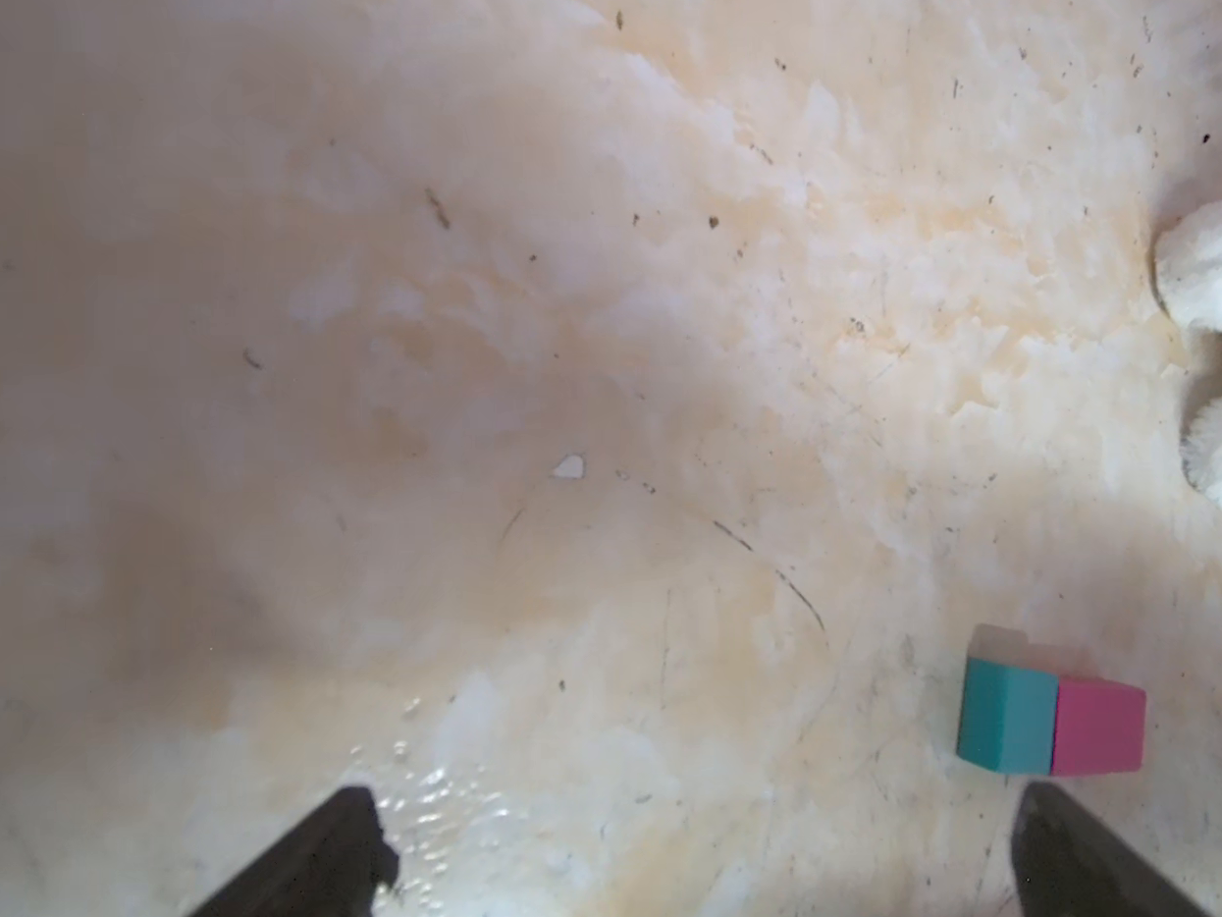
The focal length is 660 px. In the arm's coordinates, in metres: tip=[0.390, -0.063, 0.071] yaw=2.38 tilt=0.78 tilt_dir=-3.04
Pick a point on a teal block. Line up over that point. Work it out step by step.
Teal block: at (1003, 714)
Where the gripper would land: (547, 718)
Gap right in the picture: about 0.142 m
Gap up in the picture: about -0.017 m
Picture right, in the arm's axes = (cos(yaw), sin(yaw)) = (cos(2.38), sin(2.38)) = (-0.724, 0.690)
Picture up, in the arm's axes = (-sin(yaw), cos(yaw)) = (-0.690, -0.724)
Move = gap right * picture right + gap up * picture up = 0.142 * (-0.724, 0.690) + (-0.017) * (-0.690, -0.724) = (-0.091, 0.110) m
Target = tip + move = (0.390, -0.063) + (-0.091, 0.110) = (0.299, 0.047) m
Length of the move = sqrt((-0.091)^2 + 0.110^2) = 0.143 m
Lined up before the move (within 0.02 m)? 0.143 >= 0.02, so no
